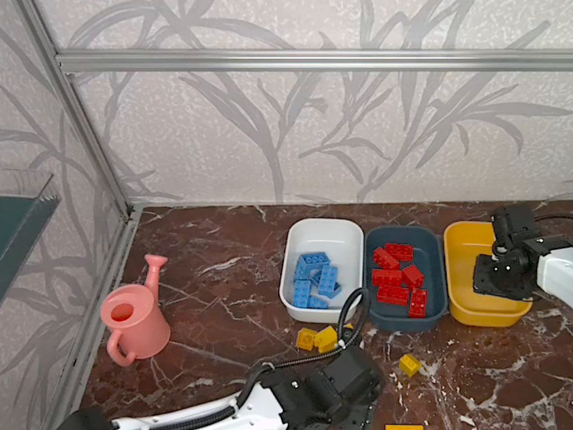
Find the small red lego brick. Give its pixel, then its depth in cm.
(412, 276), 106.1 cm
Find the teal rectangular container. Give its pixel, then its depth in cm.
(429, 246), 109.1 cm
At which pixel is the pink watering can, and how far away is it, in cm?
(141, 330), 89.1 cm
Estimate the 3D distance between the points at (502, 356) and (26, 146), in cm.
97.1
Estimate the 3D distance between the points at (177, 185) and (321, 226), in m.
0.389
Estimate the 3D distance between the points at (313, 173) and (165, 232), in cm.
37.7
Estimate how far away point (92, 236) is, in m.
1.144
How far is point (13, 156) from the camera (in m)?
0.876
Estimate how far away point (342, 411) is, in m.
0.687
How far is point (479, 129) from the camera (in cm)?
111.8
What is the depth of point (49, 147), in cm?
98.0
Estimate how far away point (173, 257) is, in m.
1.140
